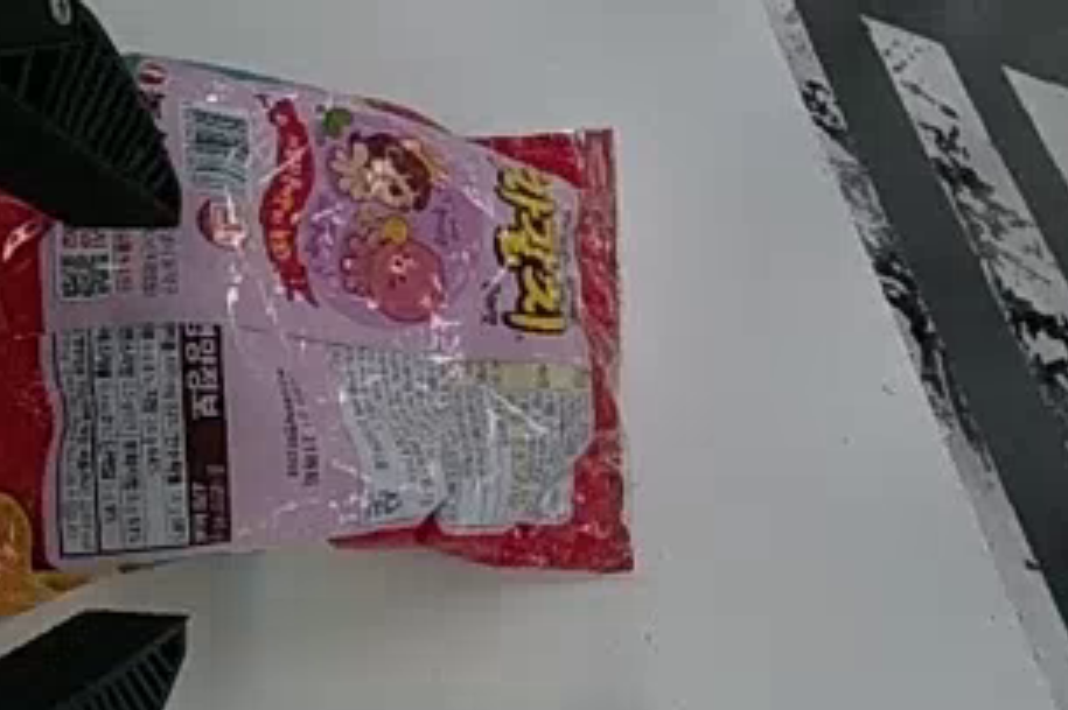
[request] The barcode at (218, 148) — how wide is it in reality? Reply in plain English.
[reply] From the image, the width of the barcode at (218, 148) is estimated at 17 mm.
